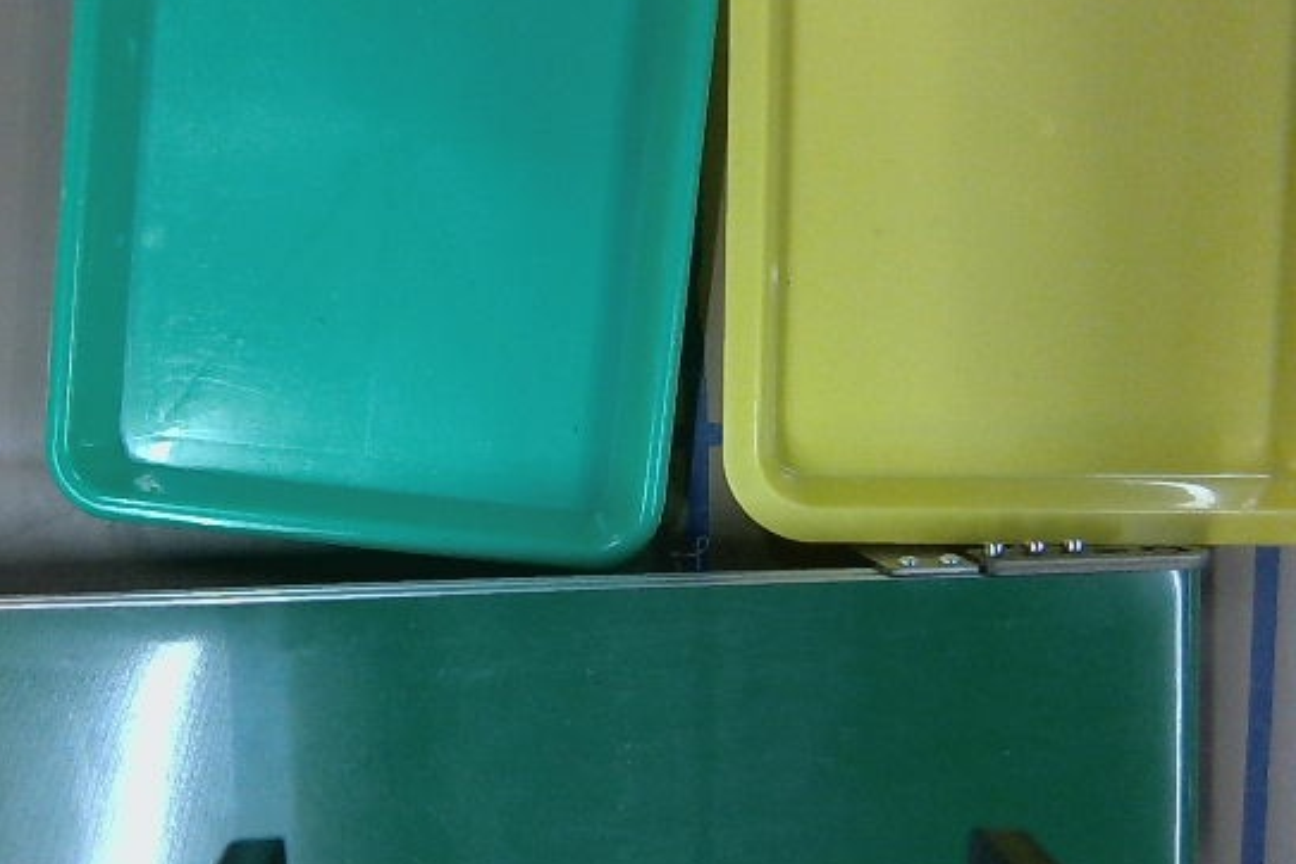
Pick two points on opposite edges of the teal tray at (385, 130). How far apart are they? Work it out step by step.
Real size ≈ 24.9 cm
Edges: (66, 177), (689, 229)
Apparent size = √((689 - 66)² + (229 - 177)²) = 625 px
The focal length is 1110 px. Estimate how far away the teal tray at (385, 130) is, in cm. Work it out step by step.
Depth = focal length × real size / apparent size = 1110 × 24.9 / 625 = 44.2 cm
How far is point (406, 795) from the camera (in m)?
0.412
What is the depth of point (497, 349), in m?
0.464
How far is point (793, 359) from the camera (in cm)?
45.8
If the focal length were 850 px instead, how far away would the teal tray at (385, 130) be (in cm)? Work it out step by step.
Depth = focal length × real size / apparent size = 850 × 24.9 / 625 = 33.9 cm
